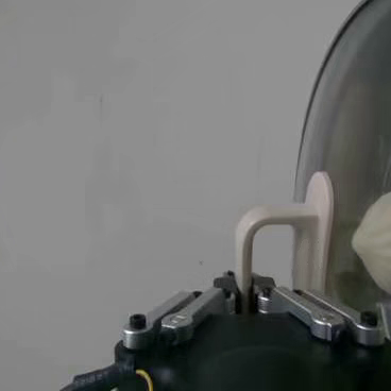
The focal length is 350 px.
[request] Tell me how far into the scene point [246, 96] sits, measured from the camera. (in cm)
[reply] about 46.3 centimetres
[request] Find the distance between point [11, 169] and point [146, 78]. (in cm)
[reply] about 22.5 centimetres
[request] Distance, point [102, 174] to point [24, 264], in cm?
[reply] about 17.4 centimetres
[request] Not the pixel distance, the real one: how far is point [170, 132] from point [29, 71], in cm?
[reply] about 20.3 centimetres
